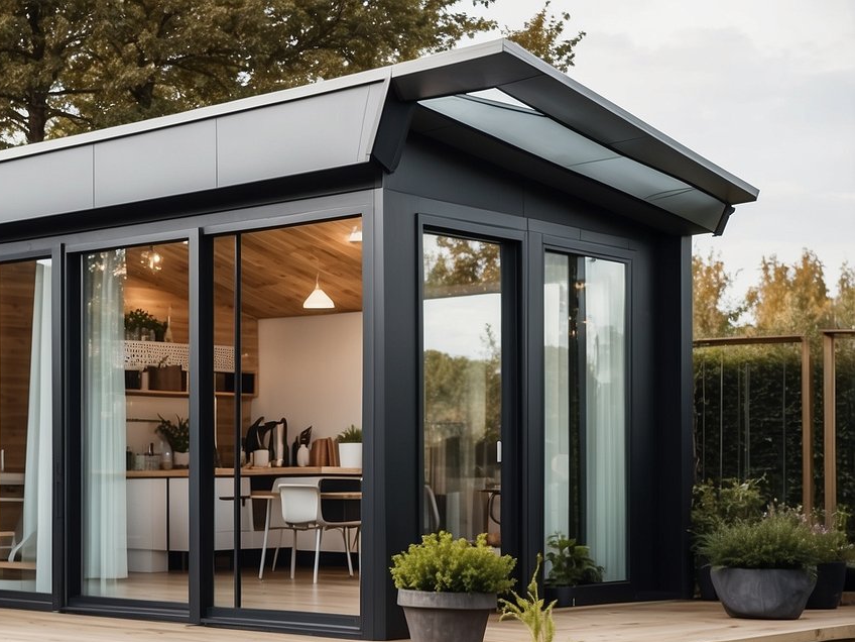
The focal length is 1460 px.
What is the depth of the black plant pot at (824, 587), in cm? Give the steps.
Endpoints: (833, 561), (822, 609)
Actual span ≈ 29.1 cm
Span in pixels = √((833 - 822)² + (609 - 561)²) = 49 px
Distance = focal length × actual span / span in pixels = 1460 × 29.1 / 49 = 867.1 cm
